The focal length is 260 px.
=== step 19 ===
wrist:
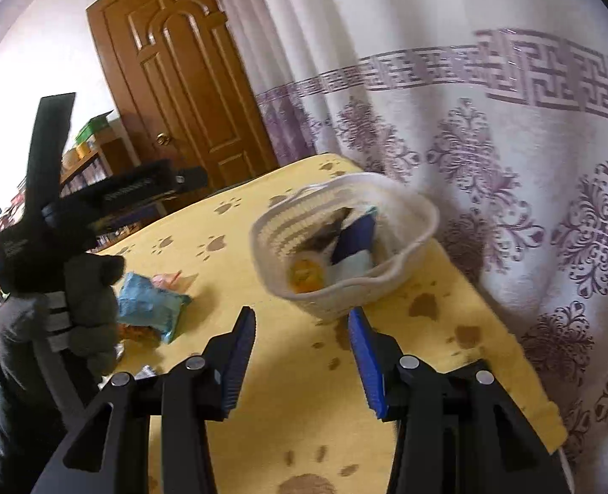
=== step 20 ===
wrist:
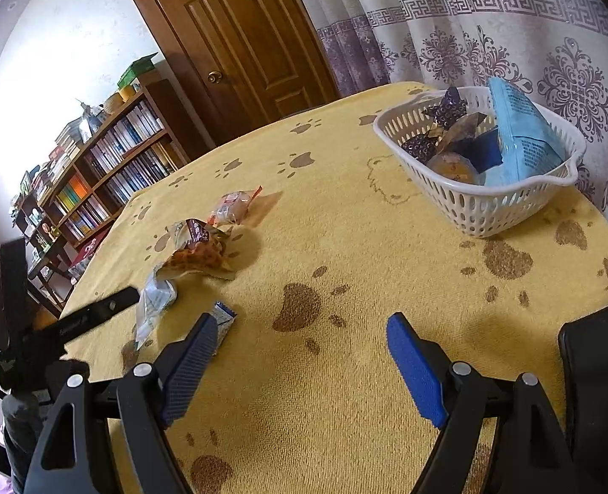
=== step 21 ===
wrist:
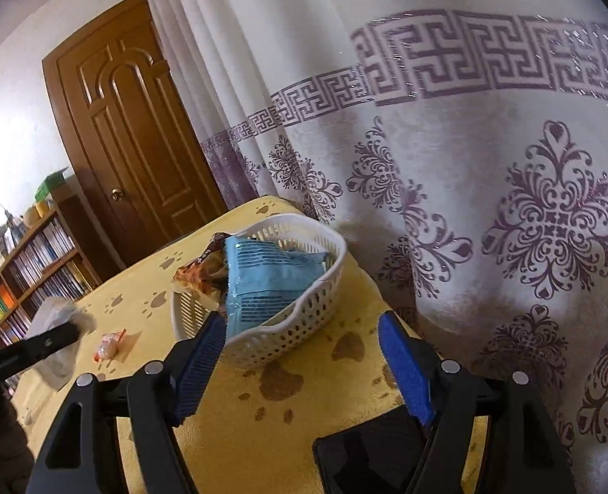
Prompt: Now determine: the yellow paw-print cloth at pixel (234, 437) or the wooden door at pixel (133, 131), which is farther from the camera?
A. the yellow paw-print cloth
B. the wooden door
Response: B

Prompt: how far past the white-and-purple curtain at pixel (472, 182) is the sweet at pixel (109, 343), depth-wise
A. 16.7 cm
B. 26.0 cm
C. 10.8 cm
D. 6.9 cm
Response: A

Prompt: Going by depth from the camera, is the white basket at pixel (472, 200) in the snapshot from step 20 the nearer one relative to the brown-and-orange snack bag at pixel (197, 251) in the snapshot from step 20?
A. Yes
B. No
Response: A

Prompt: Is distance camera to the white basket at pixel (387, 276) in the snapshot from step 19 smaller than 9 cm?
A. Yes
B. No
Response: B

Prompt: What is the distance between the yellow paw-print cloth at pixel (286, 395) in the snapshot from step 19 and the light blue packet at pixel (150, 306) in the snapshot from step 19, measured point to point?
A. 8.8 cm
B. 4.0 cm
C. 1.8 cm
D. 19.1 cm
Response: D

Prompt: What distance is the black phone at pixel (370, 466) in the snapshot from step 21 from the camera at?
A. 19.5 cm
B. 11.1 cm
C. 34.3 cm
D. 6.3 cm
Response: B

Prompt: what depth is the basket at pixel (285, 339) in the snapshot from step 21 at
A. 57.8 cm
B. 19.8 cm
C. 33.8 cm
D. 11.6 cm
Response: B

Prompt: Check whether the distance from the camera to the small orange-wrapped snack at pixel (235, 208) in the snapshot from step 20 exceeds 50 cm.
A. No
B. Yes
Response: A

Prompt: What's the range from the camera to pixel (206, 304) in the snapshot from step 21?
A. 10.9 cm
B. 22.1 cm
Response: B

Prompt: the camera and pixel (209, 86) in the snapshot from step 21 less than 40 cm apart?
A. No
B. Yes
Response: A

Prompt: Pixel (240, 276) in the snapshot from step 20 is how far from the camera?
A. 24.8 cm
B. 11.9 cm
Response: A

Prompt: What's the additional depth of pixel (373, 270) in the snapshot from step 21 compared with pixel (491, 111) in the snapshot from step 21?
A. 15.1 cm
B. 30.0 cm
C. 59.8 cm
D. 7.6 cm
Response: B

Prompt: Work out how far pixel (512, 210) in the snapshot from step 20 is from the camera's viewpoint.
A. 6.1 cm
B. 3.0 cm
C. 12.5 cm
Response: C

